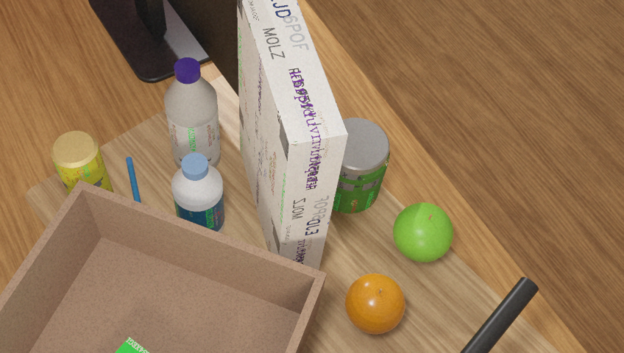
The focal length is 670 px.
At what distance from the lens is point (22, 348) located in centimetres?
74.3

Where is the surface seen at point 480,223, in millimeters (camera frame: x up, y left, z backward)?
(-64, -230, -907)

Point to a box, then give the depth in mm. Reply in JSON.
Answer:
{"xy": [287, 129], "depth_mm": 593}

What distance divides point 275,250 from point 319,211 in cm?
11.0

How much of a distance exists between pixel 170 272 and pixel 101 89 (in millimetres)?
317

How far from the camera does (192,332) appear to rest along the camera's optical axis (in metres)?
0.791

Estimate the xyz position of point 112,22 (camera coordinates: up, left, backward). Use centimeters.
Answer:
(24.0, 31.0, -103.6)

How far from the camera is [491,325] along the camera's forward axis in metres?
0.688

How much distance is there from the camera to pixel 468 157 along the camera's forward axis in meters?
1.775

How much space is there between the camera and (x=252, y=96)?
0.731m

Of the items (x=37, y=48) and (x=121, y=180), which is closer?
(x=121, y=180)

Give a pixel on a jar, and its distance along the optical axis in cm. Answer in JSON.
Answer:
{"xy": [361, 166], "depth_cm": 80.8}

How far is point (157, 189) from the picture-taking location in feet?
2.934

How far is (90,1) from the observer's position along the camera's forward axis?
41.61 inches

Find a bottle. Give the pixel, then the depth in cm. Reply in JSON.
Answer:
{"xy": [192, 114], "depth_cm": 80.0}

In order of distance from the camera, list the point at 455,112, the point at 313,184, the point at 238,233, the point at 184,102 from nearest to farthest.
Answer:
the point at 313,184 < the point at 184,102 < the point at 238,233 < the point at 455,112

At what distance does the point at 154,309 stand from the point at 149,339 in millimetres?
37

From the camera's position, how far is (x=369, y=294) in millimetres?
768

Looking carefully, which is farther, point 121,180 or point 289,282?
point 121,180

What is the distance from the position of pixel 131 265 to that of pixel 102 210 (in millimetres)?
90
